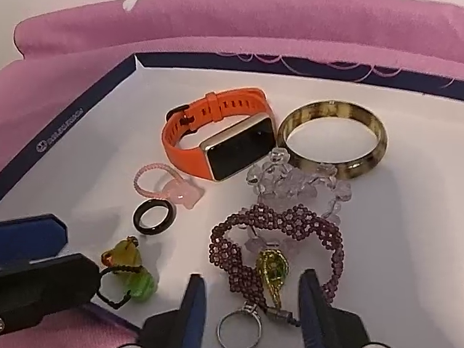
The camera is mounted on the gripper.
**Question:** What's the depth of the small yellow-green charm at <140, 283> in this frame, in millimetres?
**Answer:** The camera is 155 millimetres from the small yellow-green charm at <140, 283>.

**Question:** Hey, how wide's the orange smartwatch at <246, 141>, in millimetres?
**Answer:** I'd estimate 61 millimetres.

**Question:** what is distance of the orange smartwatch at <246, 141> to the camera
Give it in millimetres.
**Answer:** Roughly 195 millimetres from the viewpoint.

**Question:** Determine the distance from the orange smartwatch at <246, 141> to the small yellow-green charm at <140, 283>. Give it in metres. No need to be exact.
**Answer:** 0.09 metres

